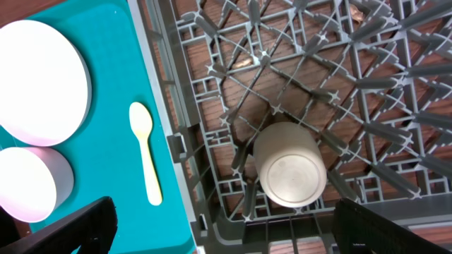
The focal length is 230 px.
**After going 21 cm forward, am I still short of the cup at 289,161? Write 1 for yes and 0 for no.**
0

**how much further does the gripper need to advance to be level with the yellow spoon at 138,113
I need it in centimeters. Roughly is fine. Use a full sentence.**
Moving straight along its axis, the tool tip reaches the level of the yellow spoon at 138,113 after 23 cm.

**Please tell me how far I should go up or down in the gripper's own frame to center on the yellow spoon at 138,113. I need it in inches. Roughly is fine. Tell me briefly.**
It's 2 in down.

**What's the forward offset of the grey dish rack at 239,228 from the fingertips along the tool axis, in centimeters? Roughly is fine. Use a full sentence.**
The approach-axis offset between the TCP and the grey dish rack at 239,228 is 15 cm.

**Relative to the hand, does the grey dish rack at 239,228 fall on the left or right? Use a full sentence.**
Relative to my fingers, the grey dish rack at 239,228 is on my right.

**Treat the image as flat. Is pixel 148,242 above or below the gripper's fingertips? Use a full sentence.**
Pixel 148,242 appears below the gripper's fingertips in the image.

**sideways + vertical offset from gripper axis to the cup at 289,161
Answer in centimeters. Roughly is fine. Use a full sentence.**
It's 6 cm right and 4 cm down in the gripper's frame.

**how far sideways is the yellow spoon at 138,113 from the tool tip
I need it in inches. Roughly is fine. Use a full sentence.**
The horizontal offset in the image from the tool tip to the yellow spoon at 138,113 is 5 in left.

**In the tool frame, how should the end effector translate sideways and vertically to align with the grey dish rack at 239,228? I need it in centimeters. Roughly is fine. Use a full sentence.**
It's 2 cm right and 18 cm down in the gripper's frame.

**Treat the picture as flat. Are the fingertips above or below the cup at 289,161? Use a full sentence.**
The fingertips appear below the cup at 289,161 in the picture.

